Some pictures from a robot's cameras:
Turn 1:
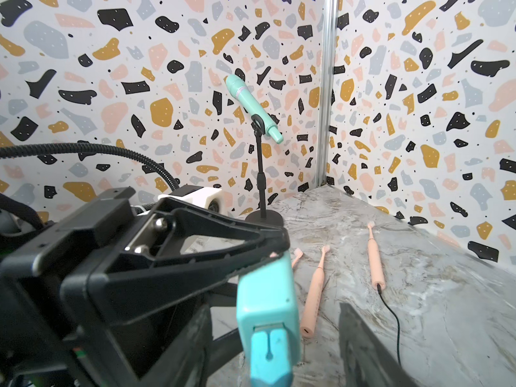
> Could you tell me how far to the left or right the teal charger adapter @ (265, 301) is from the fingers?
The lateral move that lines the hand up with the teal charger adapter @ (265, 301) is 5mm to the left.
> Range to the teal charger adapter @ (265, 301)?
In camera coordinates, the teal charger adapter @ (265, 301) has a depth of 86mm.
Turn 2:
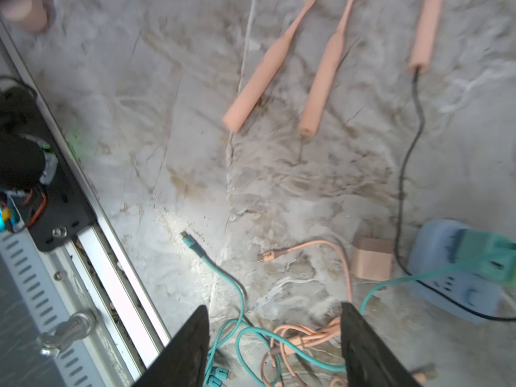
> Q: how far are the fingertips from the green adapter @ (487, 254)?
From the fingertips, the distance to the green adapter @ (487, 254) comes to 239mm.
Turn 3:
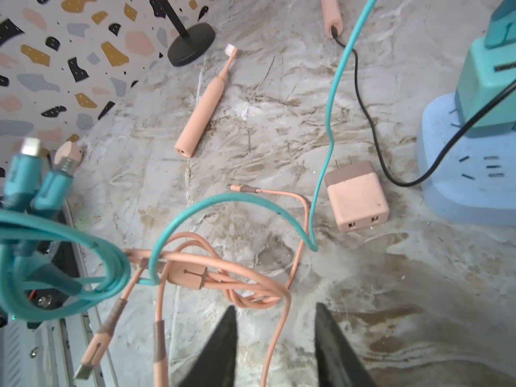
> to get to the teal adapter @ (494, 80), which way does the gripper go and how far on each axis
Reaching the teal adapter @ (494, 80) means the fingers travel 120mm to the right, 86mm up and 72mm forward.
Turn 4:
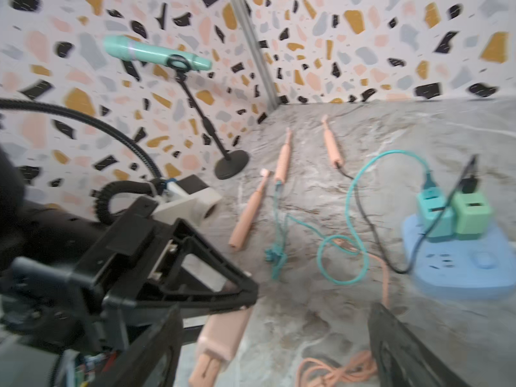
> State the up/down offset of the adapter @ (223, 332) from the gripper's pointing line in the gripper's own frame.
From the hand camera's perspective, the adapter @ (223, 332) is offset from the gripper centerline by 47mm down.
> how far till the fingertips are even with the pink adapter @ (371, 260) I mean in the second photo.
Looking down the gripper's axis, the fingertips are behind the pink adapter @ (371, 260) by 134mm.
